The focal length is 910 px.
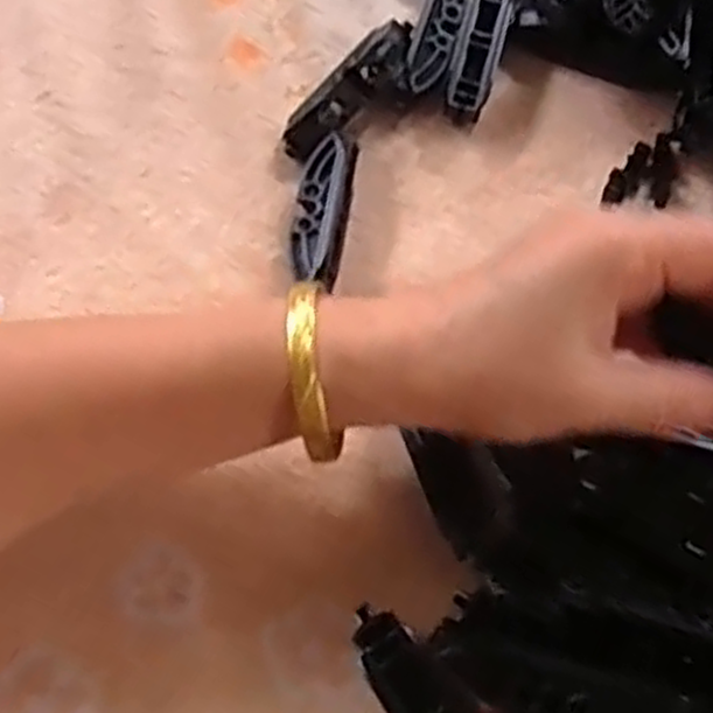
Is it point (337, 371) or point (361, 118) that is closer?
point (337, 371)

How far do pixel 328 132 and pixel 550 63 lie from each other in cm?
10.8

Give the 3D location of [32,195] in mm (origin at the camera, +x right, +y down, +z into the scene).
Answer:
(-133, -67, 391)

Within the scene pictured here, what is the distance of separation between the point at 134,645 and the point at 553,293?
183 mm

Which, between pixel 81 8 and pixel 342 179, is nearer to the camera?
pixel 342 179

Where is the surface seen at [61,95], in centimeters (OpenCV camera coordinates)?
(-13.0, -11.6, 41.4)

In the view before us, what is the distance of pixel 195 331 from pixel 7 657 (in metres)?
0.127

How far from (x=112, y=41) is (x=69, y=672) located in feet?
0.885

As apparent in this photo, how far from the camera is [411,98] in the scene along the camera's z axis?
15.75 inches

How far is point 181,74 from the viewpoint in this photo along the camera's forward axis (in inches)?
16.25

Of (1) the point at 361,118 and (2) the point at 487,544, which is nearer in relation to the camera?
(2) the point at 487,544

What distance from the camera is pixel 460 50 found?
1.277ft

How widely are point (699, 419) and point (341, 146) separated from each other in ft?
0.630

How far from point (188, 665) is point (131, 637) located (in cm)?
2.2

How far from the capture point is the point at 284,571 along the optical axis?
32.6cm

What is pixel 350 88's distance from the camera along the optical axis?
389 millimetres

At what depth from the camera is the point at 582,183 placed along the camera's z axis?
0.376m

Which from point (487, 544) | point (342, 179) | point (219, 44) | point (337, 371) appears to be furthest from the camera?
point (219, 44)

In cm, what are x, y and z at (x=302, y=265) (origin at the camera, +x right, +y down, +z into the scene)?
(-2.0, -3.6, 35.5)

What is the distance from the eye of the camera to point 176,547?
0.327 metres

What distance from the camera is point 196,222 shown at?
38.3cm

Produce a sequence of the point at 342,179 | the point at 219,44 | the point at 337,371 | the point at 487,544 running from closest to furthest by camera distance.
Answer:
the point at 337,371, the point at 487,544, the point at 342,179, the point at 219,44

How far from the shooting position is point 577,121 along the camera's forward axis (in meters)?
0.389
